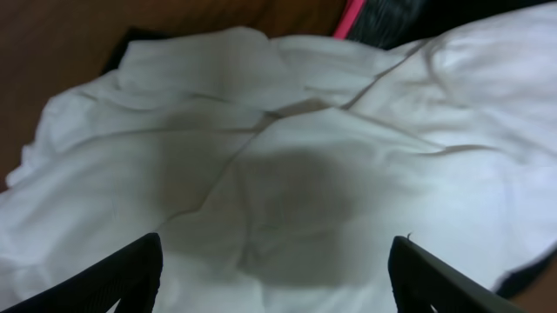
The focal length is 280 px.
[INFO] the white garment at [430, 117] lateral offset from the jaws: 8.2cm to the right
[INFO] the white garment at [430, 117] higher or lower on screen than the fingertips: Higher
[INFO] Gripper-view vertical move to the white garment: Up
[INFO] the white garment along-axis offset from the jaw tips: 7.3cm
